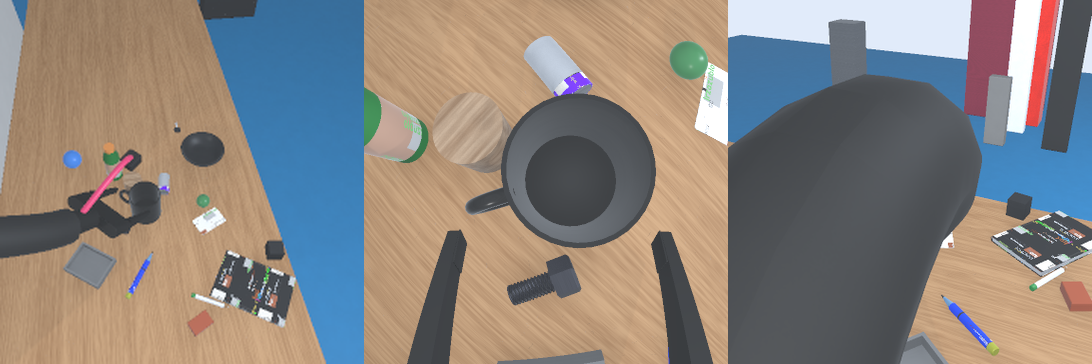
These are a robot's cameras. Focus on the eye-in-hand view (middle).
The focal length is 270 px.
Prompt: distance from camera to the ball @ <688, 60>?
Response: 20cm

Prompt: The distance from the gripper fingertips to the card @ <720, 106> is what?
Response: 23cm

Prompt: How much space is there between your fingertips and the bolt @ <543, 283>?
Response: 9cm

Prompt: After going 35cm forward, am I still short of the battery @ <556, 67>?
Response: No

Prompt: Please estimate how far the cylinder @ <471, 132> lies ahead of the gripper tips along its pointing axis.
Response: 8cm

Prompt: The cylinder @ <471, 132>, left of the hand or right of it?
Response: Left

